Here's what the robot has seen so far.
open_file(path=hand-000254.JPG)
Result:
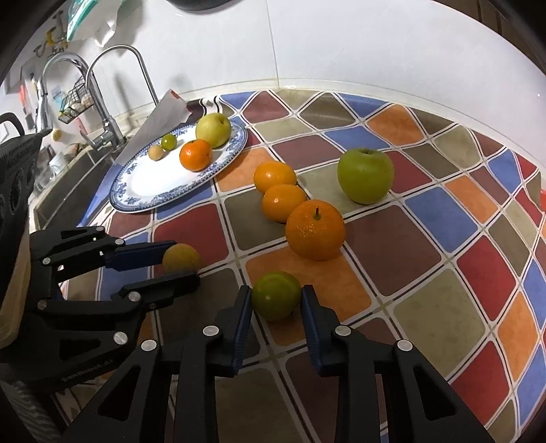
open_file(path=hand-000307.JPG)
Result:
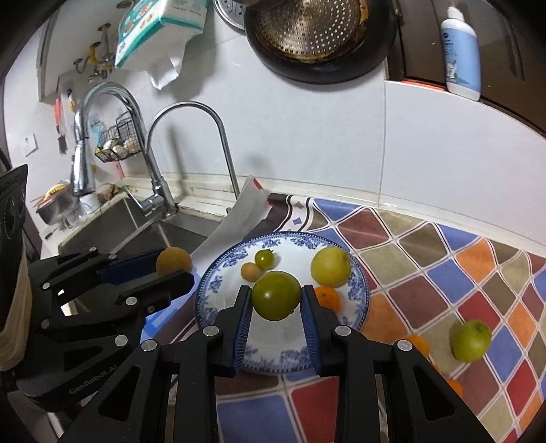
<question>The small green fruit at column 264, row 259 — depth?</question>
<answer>approx. 29 cm</answer>
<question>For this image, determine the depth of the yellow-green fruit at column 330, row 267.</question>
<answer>approx. 24 cm</answer>
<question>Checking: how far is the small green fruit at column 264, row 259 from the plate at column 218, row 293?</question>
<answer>approx. 8 cm</answer>
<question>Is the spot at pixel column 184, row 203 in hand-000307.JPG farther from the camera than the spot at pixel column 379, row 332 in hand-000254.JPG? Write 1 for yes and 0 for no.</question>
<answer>1</answer>
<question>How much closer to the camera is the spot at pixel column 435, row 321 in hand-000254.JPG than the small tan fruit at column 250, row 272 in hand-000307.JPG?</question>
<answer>17 cm</answer>
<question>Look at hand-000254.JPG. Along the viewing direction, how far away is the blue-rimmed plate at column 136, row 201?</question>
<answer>approx. 21 cm</answer>
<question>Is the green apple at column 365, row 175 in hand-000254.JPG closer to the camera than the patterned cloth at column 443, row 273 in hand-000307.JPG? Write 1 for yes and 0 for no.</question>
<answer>1</answer>
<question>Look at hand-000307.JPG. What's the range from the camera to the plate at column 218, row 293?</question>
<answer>approx. 26 cm</answer>
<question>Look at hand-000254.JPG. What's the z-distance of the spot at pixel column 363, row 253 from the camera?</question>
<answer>approx. 15 cm</answer>
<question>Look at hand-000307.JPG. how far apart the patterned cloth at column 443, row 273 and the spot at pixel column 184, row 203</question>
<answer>approx. 59 cm</answer>
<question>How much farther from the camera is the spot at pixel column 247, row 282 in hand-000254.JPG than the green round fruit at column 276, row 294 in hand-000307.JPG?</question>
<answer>4 cm</answer>
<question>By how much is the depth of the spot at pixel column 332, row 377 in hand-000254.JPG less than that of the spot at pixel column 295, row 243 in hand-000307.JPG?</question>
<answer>22 cm</answer>
